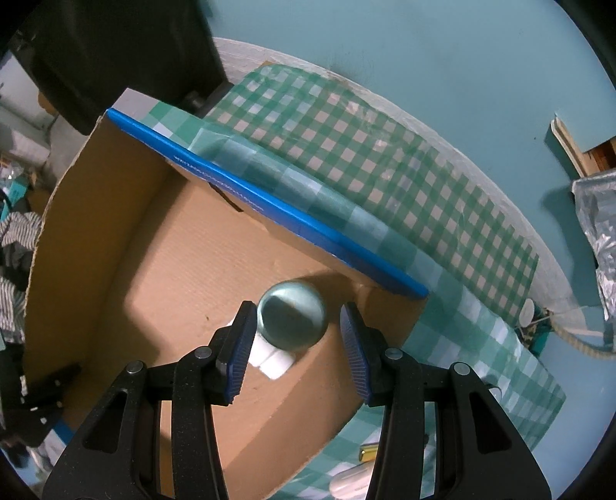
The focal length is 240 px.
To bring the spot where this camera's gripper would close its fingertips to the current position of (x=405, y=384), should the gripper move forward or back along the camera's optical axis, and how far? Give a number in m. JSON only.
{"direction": "back", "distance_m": 0.071}

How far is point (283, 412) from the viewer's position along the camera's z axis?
167 mm

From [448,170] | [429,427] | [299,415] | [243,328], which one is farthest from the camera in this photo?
[448,170]

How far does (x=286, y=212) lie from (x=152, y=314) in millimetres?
187

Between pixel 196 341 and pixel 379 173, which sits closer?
pixel 196 341

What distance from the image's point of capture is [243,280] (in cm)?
19.7

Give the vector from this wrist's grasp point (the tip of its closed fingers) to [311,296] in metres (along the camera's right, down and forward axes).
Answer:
(0.006, -0.009, 0.006)

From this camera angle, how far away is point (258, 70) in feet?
1.908

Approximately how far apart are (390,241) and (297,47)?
65.3 centimetres

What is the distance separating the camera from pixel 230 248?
200 mm

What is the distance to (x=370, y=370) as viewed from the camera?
69 millimetres

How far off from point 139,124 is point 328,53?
0.611m

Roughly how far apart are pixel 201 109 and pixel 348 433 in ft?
3.321

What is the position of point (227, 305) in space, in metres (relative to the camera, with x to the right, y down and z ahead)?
(-0.061, 0.049, 0.195)

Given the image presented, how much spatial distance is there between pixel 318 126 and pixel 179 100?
57.2 cm

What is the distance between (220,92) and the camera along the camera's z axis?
0.799 m

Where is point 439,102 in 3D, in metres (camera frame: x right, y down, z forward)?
(0.335, -0.351, 0.415)

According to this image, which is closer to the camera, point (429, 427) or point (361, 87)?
point (429, 427)

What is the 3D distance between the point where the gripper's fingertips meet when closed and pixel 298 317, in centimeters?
0.6

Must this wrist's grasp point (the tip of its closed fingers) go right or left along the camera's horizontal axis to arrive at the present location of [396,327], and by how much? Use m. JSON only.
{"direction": "right", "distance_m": 0.044}

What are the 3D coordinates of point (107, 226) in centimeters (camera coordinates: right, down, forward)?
(-17.2, -2.0, 16.3)

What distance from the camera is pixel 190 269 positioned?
198 millimetres

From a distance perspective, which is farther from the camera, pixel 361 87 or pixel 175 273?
pixel 361 87

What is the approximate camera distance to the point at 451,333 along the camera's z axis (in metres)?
0.190

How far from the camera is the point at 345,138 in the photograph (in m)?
0.575

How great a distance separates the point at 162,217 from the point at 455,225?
2.132 feet

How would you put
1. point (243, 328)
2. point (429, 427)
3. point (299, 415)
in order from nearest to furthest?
1. point (243, 328)
2. point (299, 415)
3. point (429, 427)
